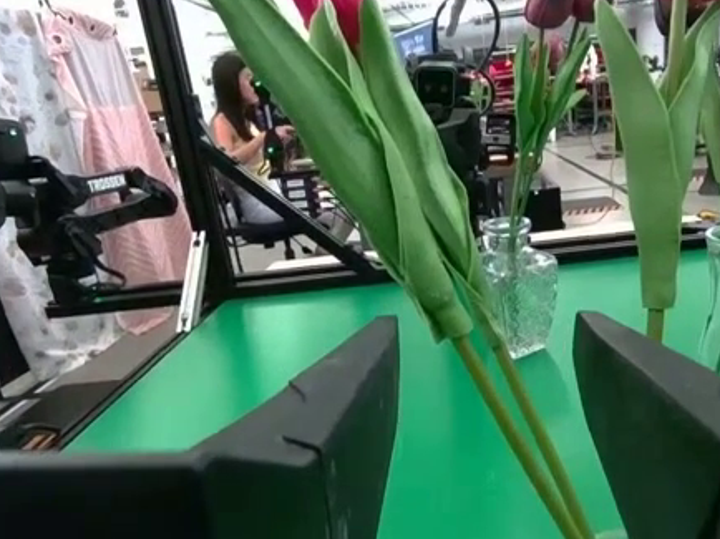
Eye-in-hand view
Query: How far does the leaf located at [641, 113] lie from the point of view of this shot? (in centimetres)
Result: 17.5
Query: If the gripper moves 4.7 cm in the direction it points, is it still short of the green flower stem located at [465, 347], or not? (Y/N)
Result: N
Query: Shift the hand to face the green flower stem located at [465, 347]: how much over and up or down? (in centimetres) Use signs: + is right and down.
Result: 0.0, 2.1
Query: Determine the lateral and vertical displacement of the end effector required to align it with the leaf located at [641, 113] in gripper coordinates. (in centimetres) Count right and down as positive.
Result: 5.9, -3.6
